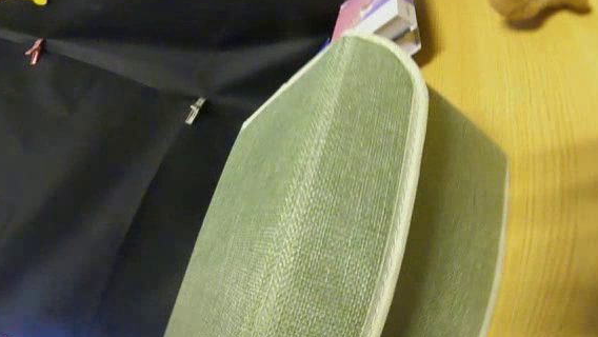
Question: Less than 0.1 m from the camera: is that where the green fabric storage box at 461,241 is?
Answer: No

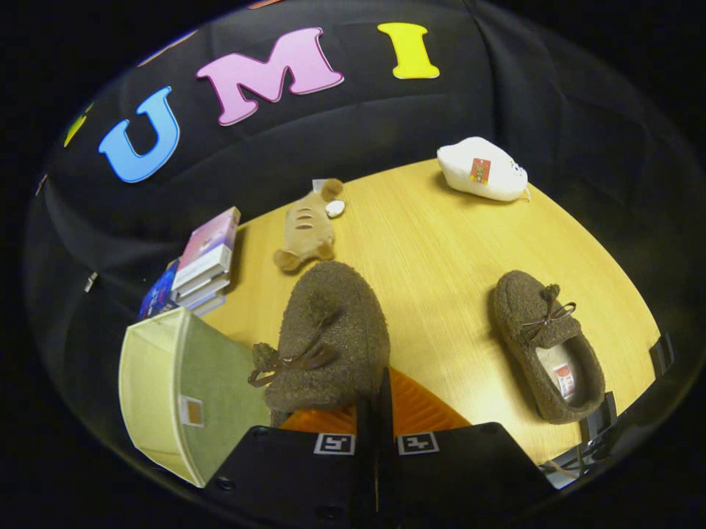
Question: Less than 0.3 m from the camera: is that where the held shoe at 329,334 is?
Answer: Yes

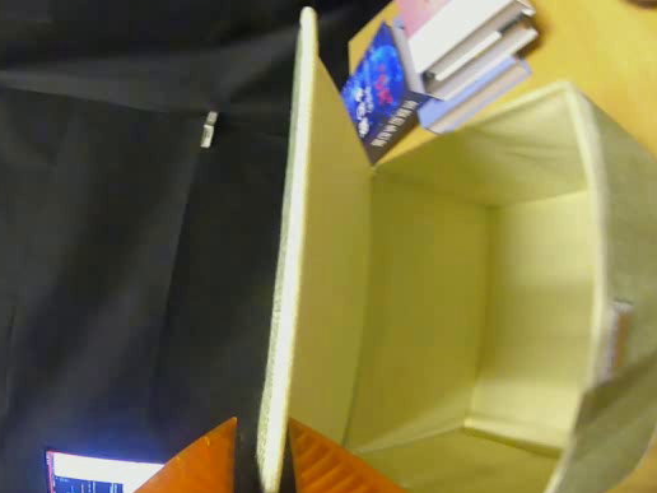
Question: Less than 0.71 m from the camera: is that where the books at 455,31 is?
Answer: Yes

